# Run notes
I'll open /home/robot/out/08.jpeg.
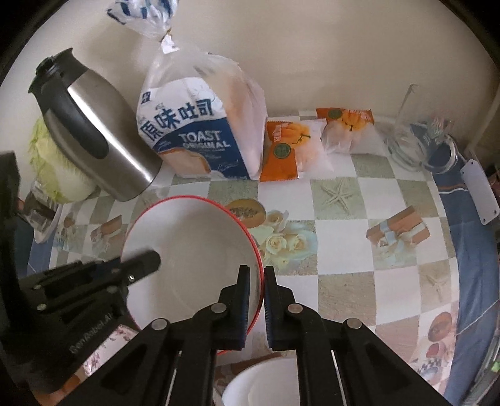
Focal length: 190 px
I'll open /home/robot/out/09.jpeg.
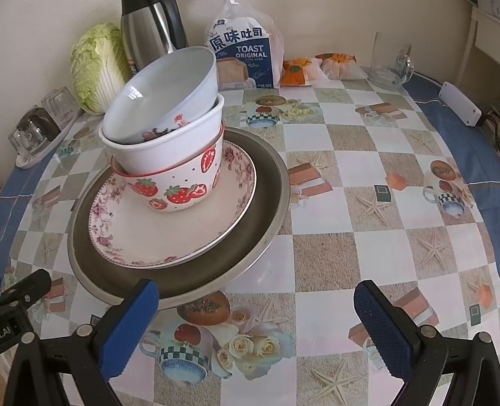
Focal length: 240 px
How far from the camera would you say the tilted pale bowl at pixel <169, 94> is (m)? around 0.201m
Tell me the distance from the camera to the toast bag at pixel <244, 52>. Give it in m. around 0.355m
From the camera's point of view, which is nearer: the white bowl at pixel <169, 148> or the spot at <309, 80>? the white bowl at pixel <169, 148>
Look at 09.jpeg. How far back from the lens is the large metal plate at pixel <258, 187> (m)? around 0.217m
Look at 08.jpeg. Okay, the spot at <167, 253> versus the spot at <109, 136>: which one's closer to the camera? the spot at <167, 253>
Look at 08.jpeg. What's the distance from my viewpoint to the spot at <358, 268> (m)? around 0.184m
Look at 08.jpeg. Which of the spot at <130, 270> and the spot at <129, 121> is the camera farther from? the spot at <129, 121>
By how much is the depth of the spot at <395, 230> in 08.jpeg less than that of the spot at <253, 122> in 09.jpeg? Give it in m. 0.169m
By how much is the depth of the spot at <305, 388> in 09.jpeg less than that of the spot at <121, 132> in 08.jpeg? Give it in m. 0.046m
